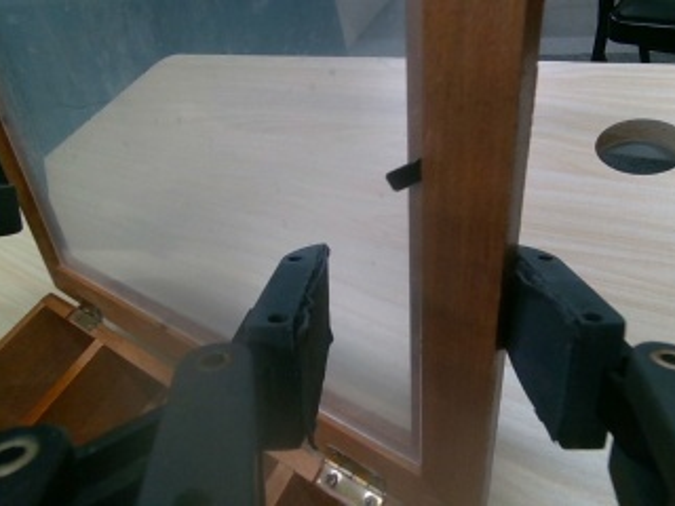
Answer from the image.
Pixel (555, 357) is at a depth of 0.07 meters.
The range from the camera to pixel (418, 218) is 0.09 meters.
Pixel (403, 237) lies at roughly 0.09 meters from the camera.
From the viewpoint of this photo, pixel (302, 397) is 0.08 meters away.
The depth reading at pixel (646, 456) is 0.06 meters.
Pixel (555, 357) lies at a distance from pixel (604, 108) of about 0.28 meters.
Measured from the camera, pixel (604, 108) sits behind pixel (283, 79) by 0.19 meters.
